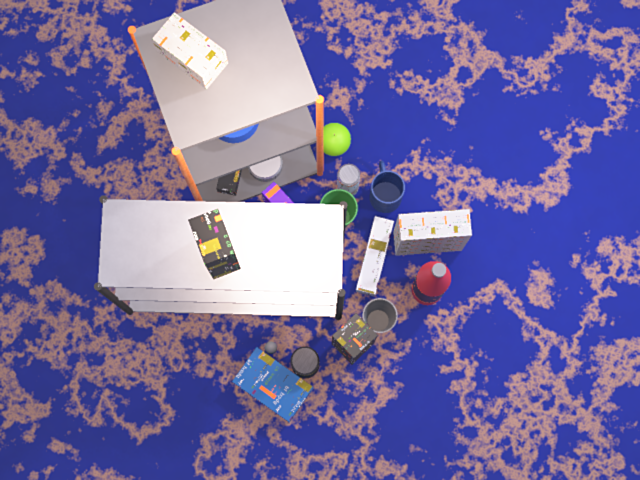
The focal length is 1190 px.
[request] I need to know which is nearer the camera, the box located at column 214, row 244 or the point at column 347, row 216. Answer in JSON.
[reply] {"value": "box located at column 214, row 244"}
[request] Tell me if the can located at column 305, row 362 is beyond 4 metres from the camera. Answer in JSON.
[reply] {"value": false}
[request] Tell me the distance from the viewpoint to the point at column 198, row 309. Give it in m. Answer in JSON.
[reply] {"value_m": 2.85}
